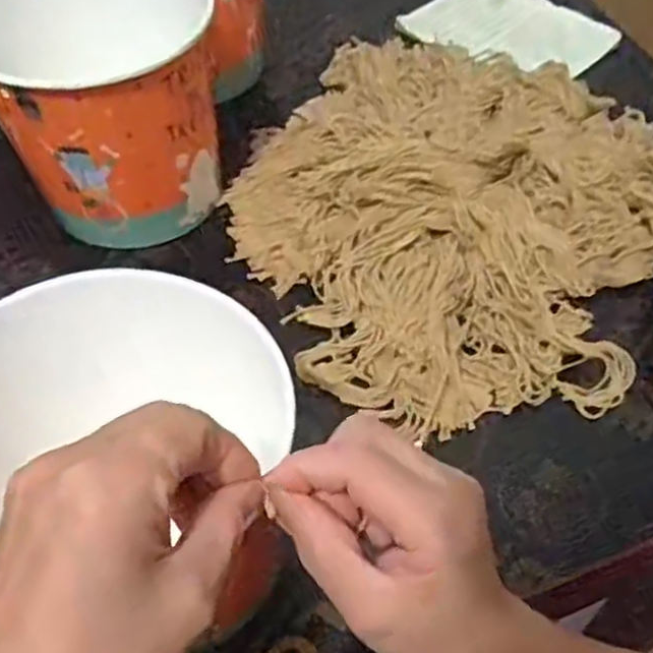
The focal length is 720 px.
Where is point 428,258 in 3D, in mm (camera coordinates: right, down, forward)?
(68, -40, 489)

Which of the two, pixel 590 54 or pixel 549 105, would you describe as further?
pixel 590 54

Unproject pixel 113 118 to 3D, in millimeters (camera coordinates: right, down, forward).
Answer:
(-128, -119, 485)

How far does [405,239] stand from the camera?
1.664 ft

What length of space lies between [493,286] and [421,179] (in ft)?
0.305

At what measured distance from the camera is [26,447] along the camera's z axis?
336mm

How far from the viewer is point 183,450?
225 millimetres

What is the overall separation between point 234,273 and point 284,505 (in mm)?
300

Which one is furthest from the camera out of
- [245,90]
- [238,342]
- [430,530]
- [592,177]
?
[245,90]

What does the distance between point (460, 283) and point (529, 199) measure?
0.305 ft

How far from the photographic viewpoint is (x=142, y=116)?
1.613 feet

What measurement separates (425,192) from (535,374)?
0.491 ft

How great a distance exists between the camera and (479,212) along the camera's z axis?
1.683 feet

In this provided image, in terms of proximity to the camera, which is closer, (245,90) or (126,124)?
(126,124)

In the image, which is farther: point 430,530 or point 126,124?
point 126,124

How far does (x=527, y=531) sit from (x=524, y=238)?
0.684 feet

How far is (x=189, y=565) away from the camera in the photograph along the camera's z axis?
21.6 centimetres

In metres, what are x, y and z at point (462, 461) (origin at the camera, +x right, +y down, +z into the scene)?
(0.084, 0.084, 0.435)

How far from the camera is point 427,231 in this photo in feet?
1.655

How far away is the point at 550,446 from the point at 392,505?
0.227 meters

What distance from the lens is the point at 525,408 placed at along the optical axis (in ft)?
1.494

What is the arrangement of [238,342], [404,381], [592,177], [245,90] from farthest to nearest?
[245,90] > [592,177] > [404,381] > [238,342]

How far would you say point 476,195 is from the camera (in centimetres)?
51.9
